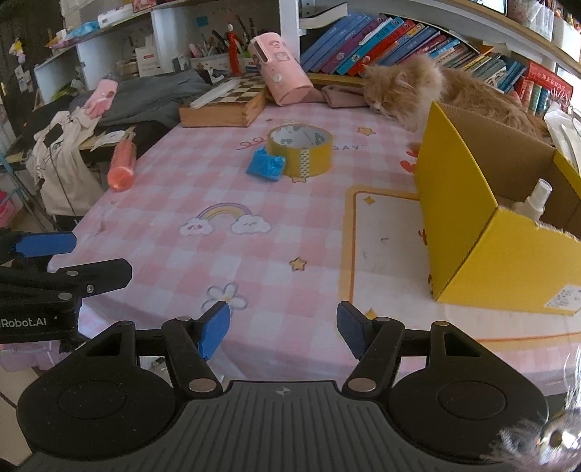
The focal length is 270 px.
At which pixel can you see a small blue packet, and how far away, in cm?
(266,164), 32.7 cm

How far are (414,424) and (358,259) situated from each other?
8.72 inches

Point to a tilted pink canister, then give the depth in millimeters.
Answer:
(280, 69), 461 millimeters

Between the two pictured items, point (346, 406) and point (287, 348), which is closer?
point (346, 406)

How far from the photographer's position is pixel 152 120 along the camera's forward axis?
0.48 m

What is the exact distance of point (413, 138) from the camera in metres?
0.43

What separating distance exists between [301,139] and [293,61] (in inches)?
9.04

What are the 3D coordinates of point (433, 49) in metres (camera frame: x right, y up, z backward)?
(0.377, 0.479, -0.467)

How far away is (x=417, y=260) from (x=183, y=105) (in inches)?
19.11

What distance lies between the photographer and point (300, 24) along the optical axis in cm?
48.2

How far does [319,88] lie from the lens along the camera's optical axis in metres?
0.59

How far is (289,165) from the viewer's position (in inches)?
13.33

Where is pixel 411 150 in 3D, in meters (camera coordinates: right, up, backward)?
(0.218, 0.154, -0.401)

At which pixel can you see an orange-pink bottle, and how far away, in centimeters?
(122,165), 33.2 centimeters

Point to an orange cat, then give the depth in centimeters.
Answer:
(429, 91), 40.5 centimeters

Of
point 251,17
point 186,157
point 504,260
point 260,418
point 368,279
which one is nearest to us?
point 260,418

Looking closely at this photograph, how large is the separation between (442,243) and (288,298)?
0.15 m

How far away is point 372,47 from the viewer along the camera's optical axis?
52.0cm

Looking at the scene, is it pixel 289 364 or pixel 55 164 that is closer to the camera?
pixel 289 364

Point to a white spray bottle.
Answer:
(537, 200)

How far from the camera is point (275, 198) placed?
32.1cm

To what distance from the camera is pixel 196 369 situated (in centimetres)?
6.2

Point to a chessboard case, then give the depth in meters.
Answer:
(227, 102), 0.446 meters
